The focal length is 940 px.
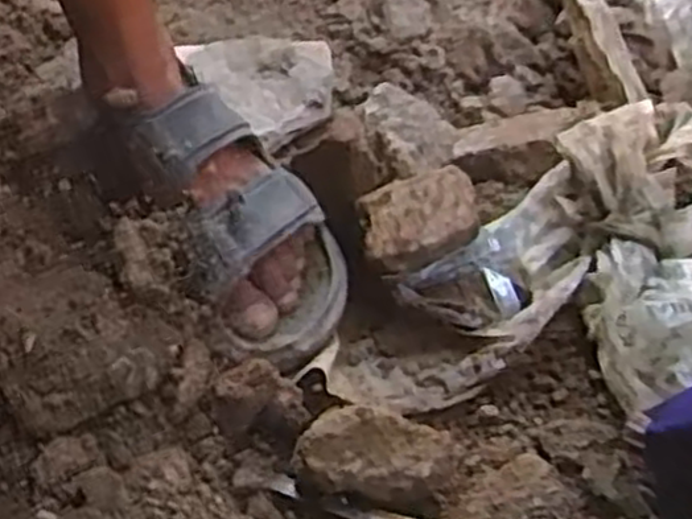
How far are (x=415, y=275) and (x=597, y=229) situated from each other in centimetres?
10.8

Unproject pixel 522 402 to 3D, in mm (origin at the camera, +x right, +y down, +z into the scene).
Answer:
(96, 80, 544)

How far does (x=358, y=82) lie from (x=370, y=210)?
20.0cm

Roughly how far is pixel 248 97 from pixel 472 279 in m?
0.214

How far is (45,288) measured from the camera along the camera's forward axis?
1.646ft

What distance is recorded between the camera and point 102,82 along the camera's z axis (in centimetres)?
56.3

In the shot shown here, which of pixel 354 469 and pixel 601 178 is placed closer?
pixel 354 469

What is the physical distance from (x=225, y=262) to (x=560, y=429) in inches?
7.98

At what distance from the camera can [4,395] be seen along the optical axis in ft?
1.532

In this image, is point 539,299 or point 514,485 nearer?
point 514,485

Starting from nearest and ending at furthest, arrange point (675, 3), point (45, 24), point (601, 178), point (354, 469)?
1. point (354, 469)
2. point (601, 178)
3. point (45, 24)
4. point (675, 3)

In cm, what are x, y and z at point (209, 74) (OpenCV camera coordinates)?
(-10.0, -13.5, 68.7)

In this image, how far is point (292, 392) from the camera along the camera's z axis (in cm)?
51.2

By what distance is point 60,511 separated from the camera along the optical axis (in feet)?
1.491

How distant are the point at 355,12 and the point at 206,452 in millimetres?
405

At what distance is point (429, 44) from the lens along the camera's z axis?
0.740 meters

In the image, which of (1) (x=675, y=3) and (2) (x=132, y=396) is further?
(1) (x=675, y=3)

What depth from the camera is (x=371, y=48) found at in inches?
29.22

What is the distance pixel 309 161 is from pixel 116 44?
0.138m

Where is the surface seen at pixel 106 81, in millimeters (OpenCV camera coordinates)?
(-144, -108, 557)

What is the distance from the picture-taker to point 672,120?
26.36 inches

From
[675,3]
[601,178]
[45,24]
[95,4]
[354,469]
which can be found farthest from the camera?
[675,3]

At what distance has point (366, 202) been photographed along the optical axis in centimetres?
56.8
